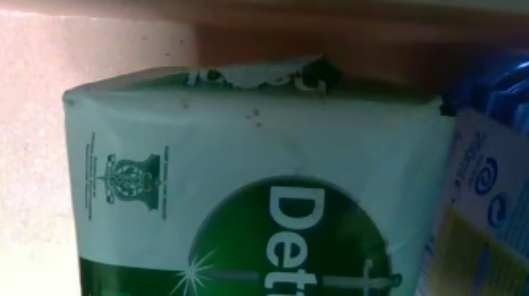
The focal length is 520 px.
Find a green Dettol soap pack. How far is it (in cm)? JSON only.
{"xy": [257, 170], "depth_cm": 6.3}
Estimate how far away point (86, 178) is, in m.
0.066
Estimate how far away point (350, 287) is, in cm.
6.5
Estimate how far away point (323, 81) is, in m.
0.070
